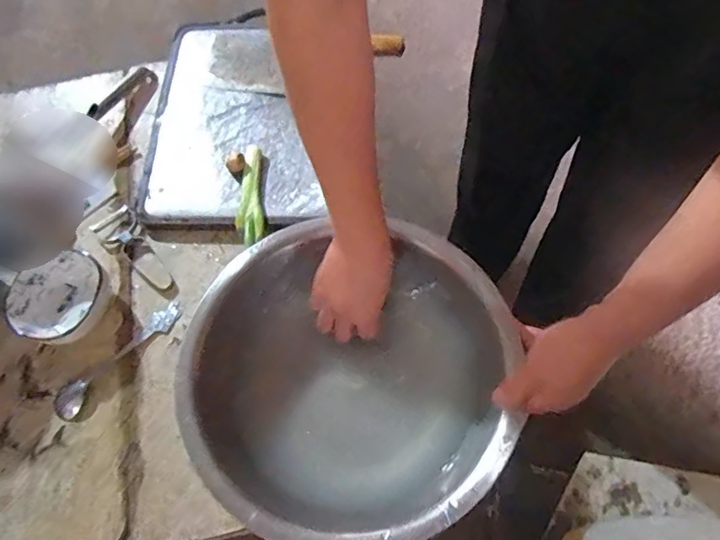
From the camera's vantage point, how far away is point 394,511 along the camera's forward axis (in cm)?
48.8

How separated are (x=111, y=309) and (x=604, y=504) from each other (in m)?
0.896

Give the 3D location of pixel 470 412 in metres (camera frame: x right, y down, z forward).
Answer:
(0.111, 0.142, 0.512)

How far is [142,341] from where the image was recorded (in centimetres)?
59.9

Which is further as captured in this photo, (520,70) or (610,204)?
(610,204)

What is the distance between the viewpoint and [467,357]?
0.527m

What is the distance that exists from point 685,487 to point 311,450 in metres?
0.818

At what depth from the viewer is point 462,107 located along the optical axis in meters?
1.365

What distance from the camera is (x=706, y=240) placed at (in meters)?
0.333

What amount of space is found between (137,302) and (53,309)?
95mm

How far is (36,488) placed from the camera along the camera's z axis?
0.533 meters

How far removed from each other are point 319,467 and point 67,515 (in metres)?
0.262

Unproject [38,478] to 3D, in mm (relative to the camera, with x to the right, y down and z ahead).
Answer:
(-338, 220, 538)

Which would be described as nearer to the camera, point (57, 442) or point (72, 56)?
point (57, 442)

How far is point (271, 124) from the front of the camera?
0.728m

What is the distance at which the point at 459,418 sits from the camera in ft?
1.689

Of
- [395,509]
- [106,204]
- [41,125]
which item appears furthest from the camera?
[41,125]

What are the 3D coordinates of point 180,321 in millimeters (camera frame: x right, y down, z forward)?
(-217, 63, 617)

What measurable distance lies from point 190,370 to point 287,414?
0.119 metres

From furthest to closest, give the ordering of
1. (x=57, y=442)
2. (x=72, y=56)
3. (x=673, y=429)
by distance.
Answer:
(x=72, y=56), (x=673, y=429), (x=57, y=442)

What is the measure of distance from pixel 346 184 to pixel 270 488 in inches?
12.17

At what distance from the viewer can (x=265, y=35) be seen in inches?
30.66

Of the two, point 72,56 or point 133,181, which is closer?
point 133,181
